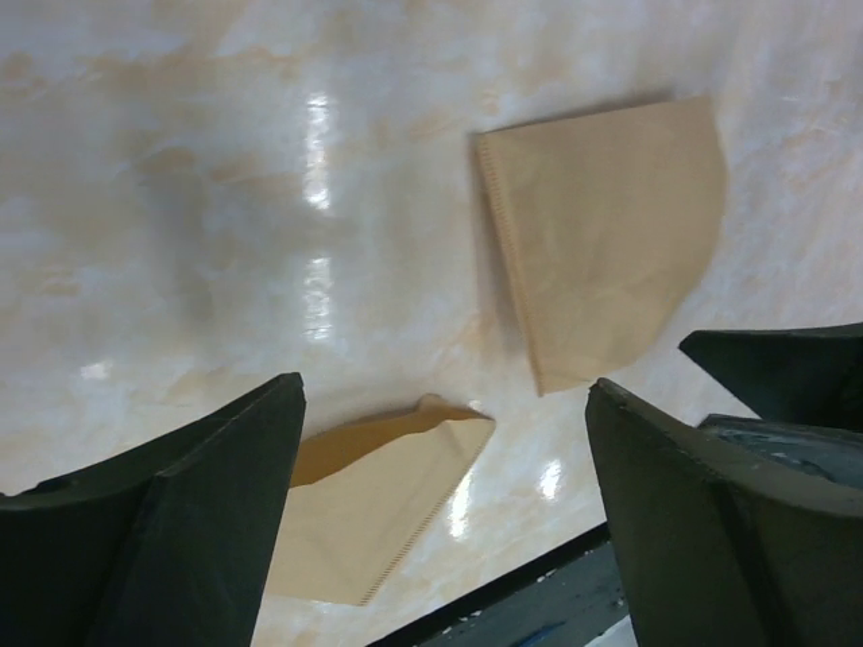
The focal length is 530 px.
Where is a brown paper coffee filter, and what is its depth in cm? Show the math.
Pixel: (370, 481)
Endpoints: (284, 594), (429, 396)
Apparent span = sqrt((429 - 284)**2 + (594 - 396)**2) = 245 px
Physical span ~ 10.5 cm
Distance = focal length * physical span / apparent span = 530 * 10.5 / 245 = 22.7 cm
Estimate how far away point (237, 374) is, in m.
0.178
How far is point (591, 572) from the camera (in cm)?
39.4
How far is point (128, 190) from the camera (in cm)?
14.0
